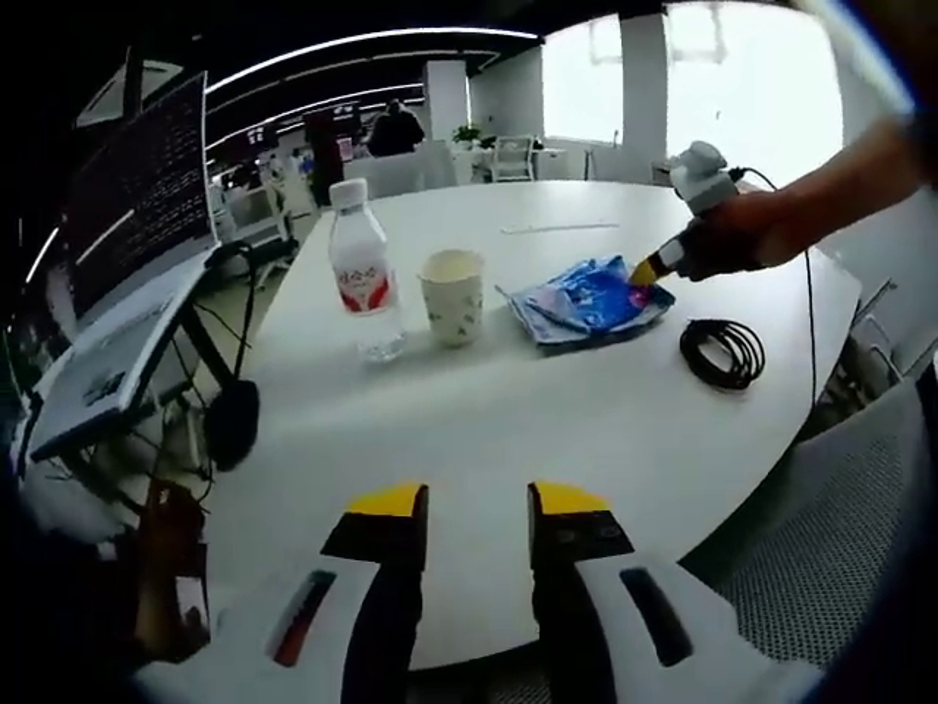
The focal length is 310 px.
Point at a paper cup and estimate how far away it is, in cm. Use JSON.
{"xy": [450, 329], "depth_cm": 29.8}
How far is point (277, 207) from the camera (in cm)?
202.6
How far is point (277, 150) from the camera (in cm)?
247.3
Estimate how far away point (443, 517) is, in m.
0.182
